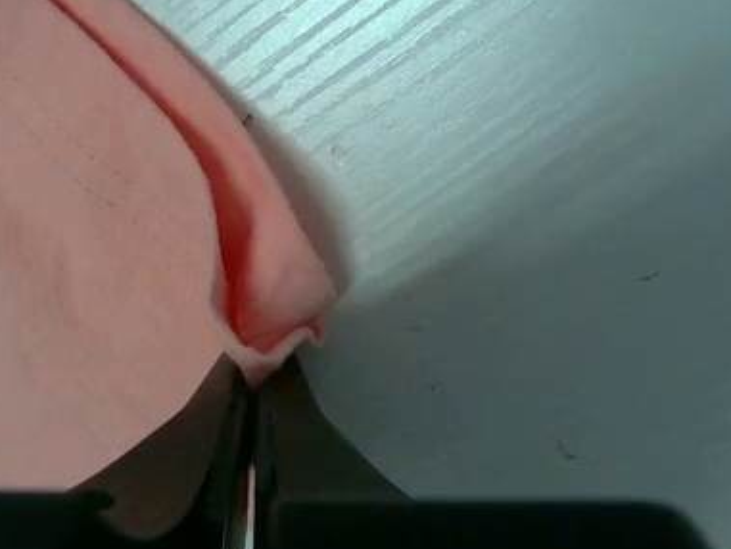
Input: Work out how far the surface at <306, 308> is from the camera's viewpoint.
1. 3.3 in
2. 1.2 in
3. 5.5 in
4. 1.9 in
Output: 3
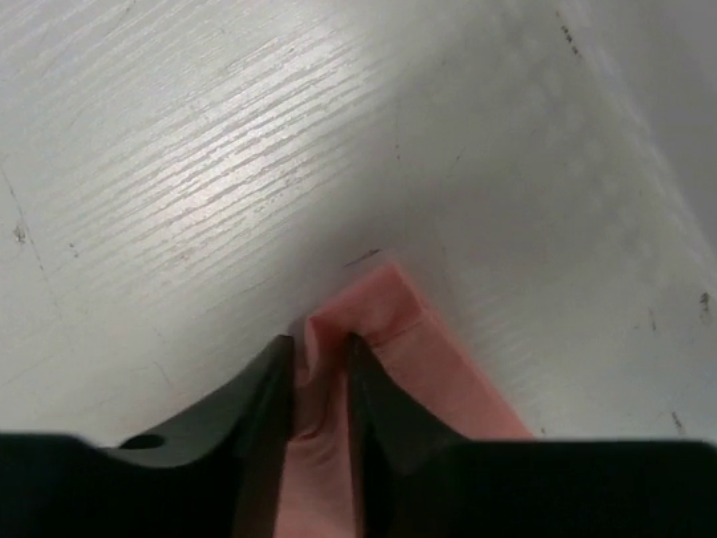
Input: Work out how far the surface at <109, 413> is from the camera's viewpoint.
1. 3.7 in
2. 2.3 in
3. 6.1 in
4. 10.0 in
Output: 3
